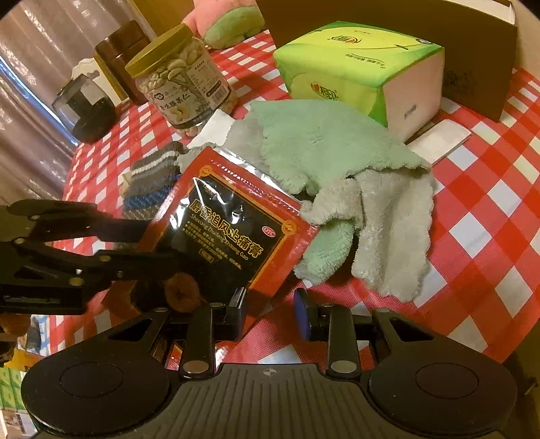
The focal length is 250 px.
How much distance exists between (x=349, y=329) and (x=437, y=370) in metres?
0.035

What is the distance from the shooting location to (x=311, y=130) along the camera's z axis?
16.9cm

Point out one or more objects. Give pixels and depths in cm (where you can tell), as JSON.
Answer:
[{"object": "brown canister", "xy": [118, 57], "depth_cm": 35.4}, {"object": "dark glass pot", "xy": [84, 108]}, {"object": "red checked table", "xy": [489, 216]}]

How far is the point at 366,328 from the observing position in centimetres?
8.5

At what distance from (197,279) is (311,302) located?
0.255 feet

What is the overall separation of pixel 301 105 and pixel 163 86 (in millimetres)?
168

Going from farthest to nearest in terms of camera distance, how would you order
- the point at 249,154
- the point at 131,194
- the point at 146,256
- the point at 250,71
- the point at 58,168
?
the point at 58,168 > the point at 250,71 > the point at 131,194 > the point at 249,154 > the point at 146,256

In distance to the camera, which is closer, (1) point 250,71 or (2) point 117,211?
(2) point 117,211

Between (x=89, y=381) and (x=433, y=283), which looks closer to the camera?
(x=89, y=381)

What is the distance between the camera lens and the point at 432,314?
0.422ft

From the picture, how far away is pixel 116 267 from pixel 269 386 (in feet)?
0.358

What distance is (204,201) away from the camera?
0.510ft

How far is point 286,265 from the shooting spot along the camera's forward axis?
14.4cm

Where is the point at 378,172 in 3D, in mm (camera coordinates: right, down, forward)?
(69, -39, 146)

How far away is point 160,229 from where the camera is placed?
0.540 ft

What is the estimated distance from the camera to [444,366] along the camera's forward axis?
1.88 inches

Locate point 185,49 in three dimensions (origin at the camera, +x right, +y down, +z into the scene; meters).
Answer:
(-0.094, -0.207, 0.216)

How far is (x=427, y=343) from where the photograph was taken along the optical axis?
5.9cm
